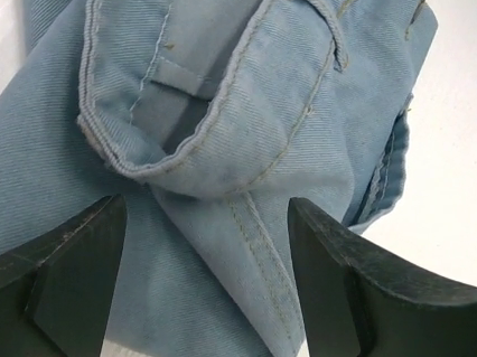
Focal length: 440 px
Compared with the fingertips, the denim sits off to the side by 0.7 centimeters left.
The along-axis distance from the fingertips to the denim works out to 8.5 centimeters.
